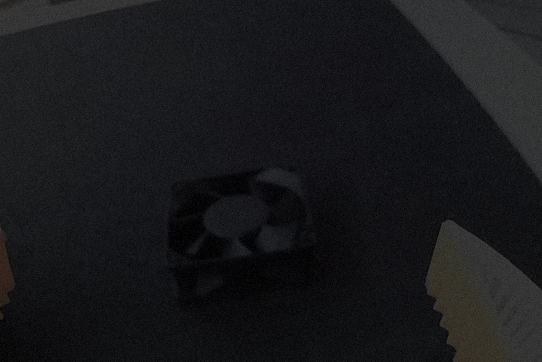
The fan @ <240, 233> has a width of 92 mm.
